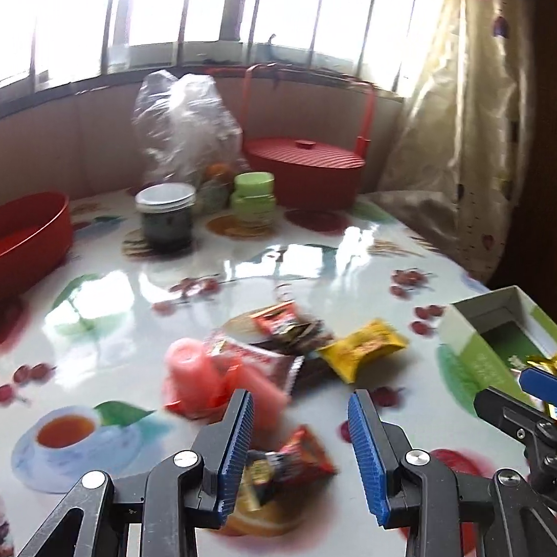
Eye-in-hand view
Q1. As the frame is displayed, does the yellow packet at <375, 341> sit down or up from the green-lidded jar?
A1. down

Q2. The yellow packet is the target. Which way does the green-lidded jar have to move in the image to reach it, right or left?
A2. right

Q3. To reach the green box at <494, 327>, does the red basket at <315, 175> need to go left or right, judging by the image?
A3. right

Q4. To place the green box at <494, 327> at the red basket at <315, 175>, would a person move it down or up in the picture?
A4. up

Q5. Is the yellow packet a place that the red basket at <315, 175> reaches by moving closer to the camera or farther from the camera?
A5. closer

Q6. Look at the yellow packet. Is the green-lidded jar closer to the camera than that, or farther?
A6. farther

